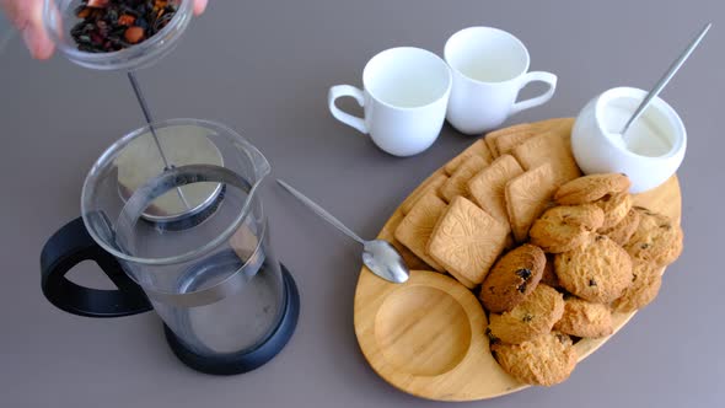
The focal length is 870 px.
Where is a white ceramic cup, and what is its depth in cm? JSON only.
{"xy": [399, 100], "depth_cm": 75.9}
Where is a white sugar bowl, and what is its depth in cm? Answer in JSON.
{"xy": [638, 144], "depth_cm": 71.5}
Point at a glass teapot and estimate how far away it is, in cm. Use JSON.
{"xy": [181, 245], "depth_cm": 64.5}
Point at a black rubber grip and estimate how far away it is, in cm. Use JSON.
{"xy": [82, 296], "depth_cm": 56.7}
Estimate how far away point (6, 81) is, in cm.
79.9
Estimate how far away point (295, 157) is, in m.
0.755
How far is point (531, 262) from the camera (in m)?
0.629
